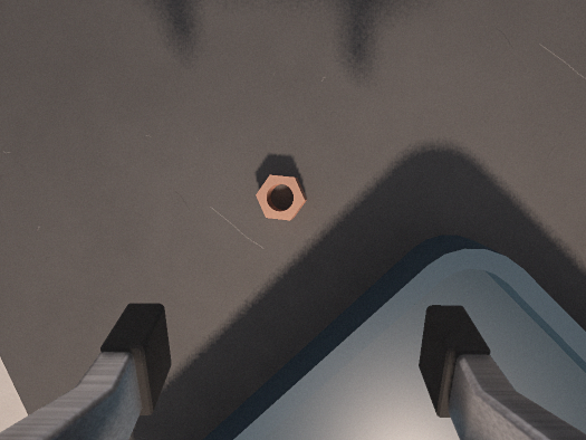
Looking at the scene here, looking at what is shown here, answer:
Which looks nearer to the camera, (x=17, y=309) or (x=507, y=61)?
(x=507, y=61)

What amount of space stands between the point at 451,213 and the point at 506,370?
0.073 metres

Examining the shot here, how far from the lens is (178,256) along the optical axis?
0.696ft

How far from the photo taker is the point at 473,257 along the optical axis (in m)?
0.154

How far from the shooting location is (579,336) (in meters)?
0.151

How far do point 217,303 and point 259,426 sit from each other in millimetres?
62

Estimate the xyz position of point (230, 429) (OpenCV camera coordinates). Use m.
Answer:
(-0.027, 0.091, 0.190)

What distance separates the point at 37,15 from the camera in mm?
211

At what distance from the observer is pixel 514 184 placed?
0.188m

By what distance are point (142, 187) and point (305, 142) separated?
8.3cm

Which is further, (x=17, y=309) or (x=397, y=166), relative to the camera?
(x=17, y=309)

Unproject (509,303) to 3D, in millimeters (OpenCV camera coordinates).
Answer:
(94, 36, 189)

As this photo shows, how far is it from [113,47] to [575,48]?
0.679 ft

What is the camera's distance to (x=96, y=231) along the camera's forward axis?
0.217 metres

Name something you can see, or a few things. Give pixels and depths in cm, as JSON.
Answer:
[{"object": "nut", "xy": [267, 197], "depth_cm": 19.5}]

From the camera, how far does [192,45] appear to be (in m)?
0.202

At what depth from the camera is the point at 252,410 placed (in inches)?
7.34
